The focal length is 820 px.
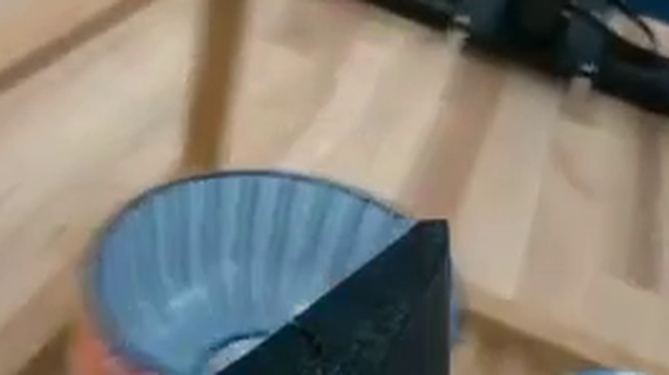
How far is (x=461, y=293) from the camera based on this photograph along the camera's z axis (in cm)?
42.8

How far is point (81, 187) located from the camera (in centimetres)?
45.4

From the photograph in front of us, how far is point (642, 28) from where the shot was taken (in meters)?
0.69

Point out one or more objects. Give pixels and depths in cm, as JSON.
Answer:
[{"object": "small bowl", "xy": [230, 280], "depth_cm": 31.3}]

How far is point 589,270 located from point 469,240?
0.07 meters

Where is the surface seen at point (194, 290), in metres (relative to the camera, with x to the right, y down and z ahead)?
(-0.046, 0.035, 0.304)

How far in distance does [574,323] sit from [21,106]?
0.33m

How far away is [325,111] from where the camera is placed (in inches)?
21.44

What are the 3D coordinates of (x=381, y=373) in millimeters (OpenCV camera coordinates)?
(4, 15, 67)

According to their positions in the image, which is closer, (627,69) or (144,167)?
(144,167)

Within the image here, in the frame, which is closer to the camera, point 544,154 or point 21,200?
point 21,200

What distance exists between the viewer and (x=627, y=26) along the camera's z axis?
2.228 feet

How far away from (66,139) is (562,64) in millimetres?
365

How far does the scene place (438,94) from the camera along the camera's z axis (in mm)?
589

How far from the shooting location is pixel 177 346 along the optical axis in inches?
11.48

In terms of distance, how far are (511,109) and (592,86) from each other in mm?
93

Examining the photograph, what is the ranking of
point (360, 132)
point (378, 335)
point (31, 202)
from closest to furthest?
point (378, 335) < point (31, 202) < point (360, 132)

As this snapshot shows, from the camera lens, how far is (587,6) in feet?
2.04
